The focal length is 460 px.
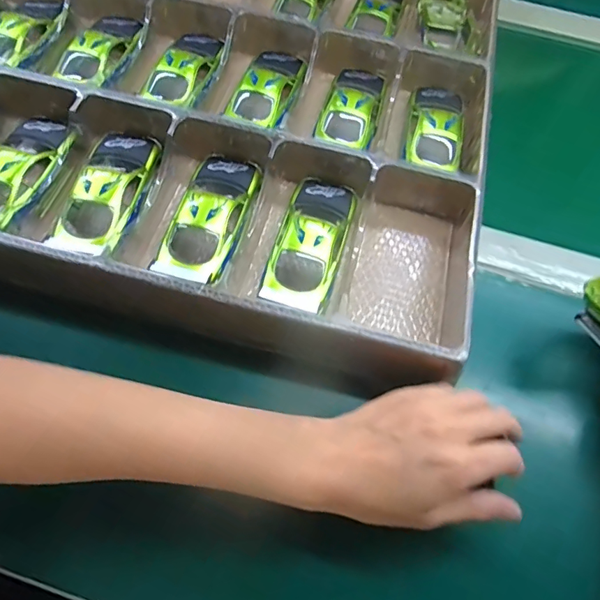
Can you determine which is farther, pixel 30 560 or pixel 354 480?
pixel 30 560

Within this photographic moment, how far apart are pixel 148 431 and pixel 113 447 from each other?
0.019 metres

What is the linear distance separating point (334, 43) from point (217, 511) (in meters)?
0.432

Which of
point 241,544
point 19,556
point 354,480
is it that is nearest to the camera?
point 354,480

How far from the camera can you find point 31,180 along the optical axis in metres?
0.350

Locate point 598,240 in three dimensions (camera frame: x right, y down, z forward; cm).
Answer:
(29.0, -5.8, 44.8)

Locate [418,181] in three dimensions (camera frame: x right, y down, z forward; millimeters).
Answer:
(95, -95, 367)

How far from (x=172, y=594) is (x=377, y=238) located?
0.314 metres

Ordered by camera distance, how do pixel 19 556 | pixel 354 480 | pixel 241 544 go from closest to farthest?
pixel 354 480
pixel 19 556
pixel 241 544

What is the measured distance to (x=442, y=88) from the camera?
44.1 cm

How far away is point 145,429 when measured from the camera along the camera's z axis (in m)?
0.246

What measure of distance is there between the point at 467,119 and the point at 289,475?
372 millimetres

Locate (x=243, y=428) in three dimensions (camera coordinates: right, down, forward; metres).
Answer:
(-0.032, 0.073, 0.262)

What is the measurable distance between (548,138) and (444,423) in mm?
457

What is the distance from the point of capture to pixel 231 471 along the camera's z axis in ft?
0.844

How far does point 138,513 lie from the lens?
349 mm

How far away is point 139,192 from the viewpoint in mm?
359

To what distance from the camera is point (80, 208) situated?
0.365m

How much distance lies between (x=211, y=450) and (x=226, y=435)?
0.012 m

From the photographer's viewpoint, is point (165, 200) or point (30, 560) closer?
point (30, 560)

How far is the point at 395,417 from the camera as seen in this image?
0.263 metres

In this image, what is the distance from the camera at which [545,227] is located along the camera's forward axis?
19.27 inches

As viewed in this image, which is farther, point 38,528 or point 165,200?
point 165,200
